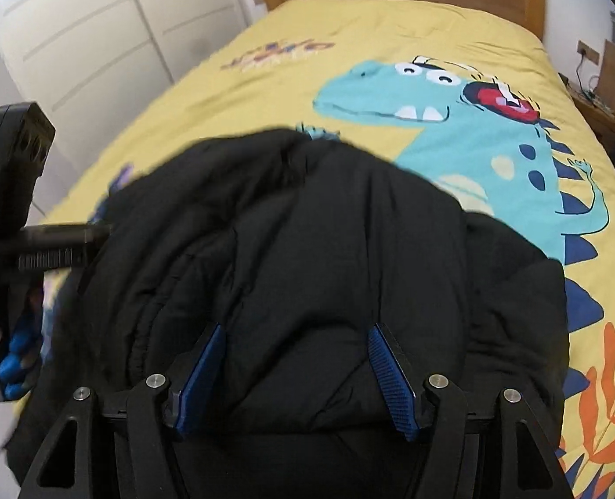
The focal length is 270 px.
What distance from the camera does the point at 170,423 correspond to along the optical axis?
2.22 inches

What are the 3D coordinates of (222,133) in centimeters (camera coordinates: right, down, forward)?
(-15.6, -21.9, 45.9)

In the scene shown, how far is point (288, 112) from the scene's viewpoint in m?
0.458

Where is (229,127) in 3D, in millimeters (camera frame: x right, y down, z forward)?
(-146, -232, 465)

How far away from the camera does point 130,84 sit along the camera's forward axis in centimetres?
91.0

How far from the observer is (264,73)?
613 millimetres

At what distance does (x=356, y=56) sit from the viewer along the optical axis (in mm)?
601

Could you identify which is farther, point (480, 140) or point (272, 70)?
point (272, 70)

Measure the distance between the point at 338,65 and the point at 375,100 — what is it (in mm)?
233

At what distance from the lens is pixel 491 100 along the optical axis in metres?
0.416

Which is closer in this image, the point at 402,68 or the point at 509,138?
the point at 509,138

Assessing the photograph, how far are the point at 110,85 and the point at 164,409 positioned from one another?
54.58 inches

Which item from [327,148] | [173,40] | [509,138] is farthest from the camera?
[173,40]

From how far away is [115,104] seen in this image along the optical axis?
88.8cm

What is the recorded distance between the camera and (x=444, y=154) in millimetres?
334

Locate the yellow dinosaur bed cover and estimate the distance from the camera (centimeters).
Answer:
(269, 67), 64.2 centimeters

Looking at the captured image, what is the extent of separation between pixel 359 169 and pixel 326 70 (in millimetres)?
567

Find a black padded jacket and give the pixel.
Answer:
[291, 230]
